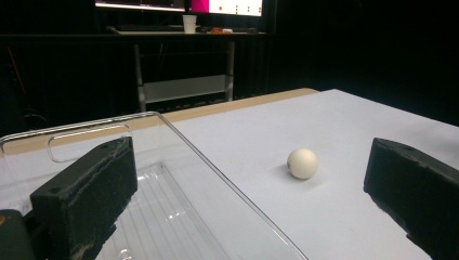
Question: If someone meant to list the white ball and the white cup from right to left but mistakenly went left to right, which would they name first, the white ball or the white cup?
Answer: The white cup.

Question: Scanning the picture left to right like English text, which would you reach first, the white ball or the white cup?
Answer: The white cup.

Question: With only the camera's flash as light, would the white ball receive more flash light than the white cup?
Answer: Yes.

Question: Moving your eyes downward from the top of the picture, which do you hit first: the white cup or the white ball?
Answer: The white cup.

